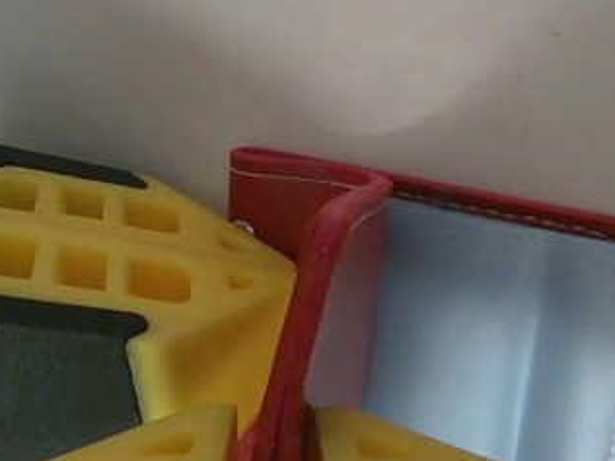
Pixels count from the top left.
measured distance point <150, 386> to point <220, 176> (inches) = 2.1
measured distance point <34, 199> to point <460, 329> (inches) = 3.0
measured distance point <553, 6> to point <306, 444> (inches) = 3.0
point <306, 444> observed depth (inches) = 3.5
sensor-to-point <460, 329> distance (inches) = 5.2
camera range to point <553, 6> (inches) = 4.6
